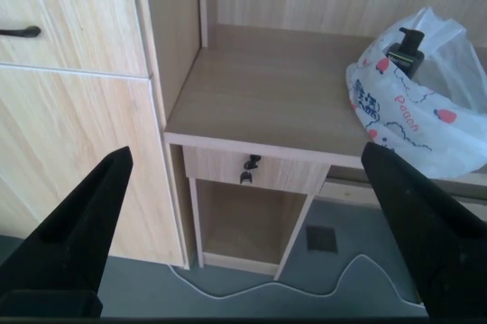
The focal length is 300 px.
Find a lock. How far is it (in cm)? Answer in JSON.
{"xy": [247, 168], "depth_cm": 55.0}
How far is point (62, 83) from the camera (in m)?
0.47
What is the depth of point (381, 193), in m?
0.11
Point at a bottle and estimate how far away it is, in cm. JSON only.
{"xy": [406, 52], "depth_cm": 53.5}
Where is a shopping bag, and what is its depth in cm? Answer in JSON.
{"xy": [430, 94], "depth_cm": 43.4}
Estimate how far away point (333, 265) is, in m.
1.04
